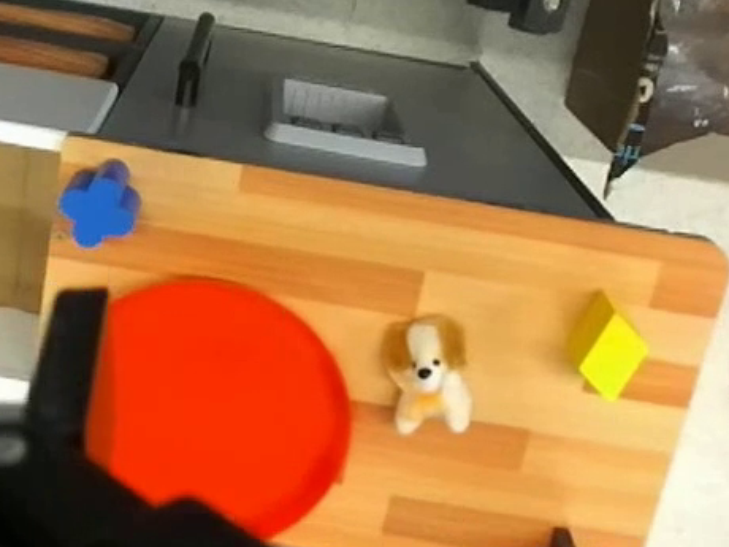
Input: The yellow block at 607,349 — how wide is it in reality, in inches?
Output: It's about 1.7 in across.
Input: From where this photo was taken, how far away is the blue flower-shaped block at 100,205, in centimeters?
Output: The camera is 64.8 cm from the blue flower-shaped block at 100,205.
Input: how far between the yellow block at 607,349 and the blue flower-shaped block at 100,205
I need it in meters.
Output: ~0.294 m
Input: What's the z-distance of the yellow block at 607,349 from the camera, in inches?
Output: Estimated at 25.5 in.
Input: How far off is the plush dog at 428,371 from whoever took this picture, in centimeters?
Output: Looks like 66.9 cm.
